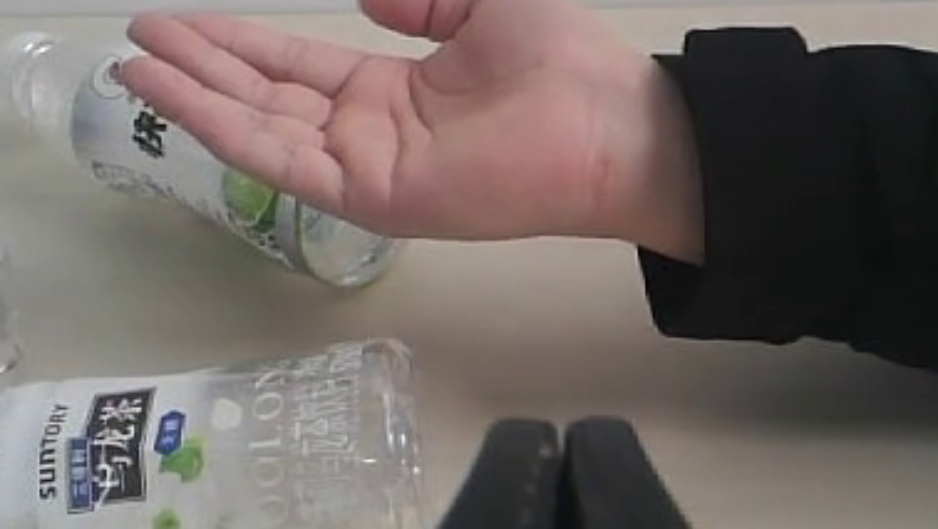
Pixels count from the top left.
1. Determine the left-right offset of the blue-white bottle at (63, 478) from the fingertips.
123 mm left.
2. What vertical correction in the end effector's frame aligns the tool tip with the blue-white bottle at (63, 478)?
112 mm down.
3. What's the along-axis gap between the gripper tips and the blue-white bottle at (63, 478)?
167 mm.
